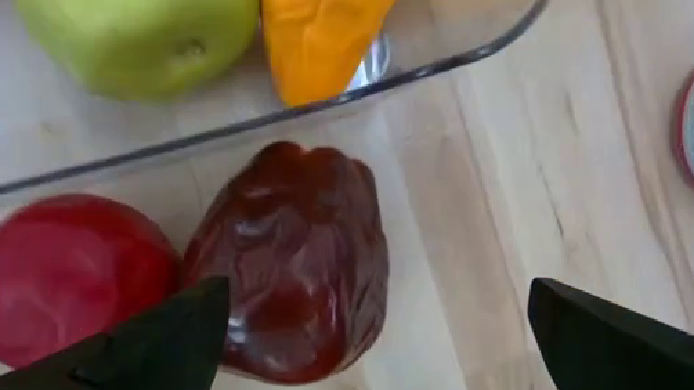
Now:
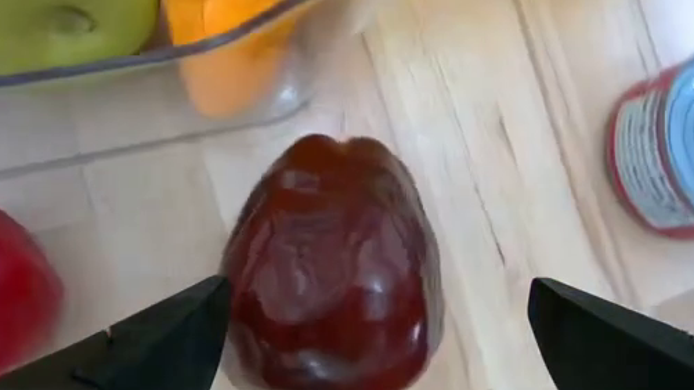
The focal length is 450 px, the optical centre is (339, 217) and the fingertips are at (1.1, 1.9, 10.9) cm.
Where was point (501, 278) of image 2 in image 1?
[560, 249]
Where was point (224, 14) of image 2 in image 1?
[320, 38]
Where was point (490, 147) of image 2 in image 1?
[555, 124]
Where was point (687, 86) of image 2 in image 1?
out of view
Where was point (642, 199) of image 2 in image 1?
out of view
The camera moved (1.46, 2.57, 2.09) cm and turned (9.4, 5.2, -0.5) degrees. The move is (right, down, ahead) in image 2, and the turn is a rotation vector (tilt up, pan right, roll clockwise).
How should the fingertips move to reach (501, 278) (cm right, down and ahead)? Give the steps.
Match in image 1: (560, 249)
Lens distortion: small
Corrected for the turn = (560, 249) rotated by (-9.4, -5.2, 0.5) degrees = (516, 324)
Parallax in y = 324 - 278 = 46 px
Pixels from centre = 324 - 217 = 107 px
Depth = (focal length * move down - pixels from centre * move ahead) / parallax = (450 * 2.57 - 107 * 2.09) / 46 = (1156.5 - 223.63) / 46 = 932.87 / 46 = 20.3 cm
Right of the camera = (x - centre x) * depth / focal length = (501 - 339) * 20.3 / 450 = 7.3 cm
Down from the camera = (y - centre y) * depth / focal length = (278 - 217) * 20.3 / 450 = 2.8 cm
From the fingertips = (right, down, depth) - fingertips = (7.3, 2.8, 20.3) - (1.1, 1.9, 10.9) = (6.2, 0.9, 9.4) cm
Between the fingers? no
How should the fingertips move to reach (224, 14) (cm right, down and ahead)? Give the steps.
Match in image 1: (320, 38)
Lens distortion: small
Corrected for the turn = (320, 38) rotated by (-9.4, -5.2, 0.5) degrees = (282, 118)
Parallax in y = 118 - 14 = 104 px
Pixels from centre = 118 - 217 = -99 px
Depth = (focal length * move down - pixels from centre * move ahead) / parallax = (450 * 2.57 - (-99) * 2.09) / 104 = (1156.5 - (-206.91)) / 104 = 1363.41 / 104 = 13.1 cm
Right of the camera = (x - centre x) * depth / focal length = (224 - 339) * 13.1 / 450 = -3.3 cm
Down from the camera = (y - centre y) * depth / focal length = (14 - 217) * 13.1 / 450 = -5.9 cm
From the fingertips = (right, down, depth) - fingertips = (-3.3, -5.9, 13.1) - (1.1, 1.9, 10.9) = (-4.4, -7.8, 2.2) cm
Between the fingers? no
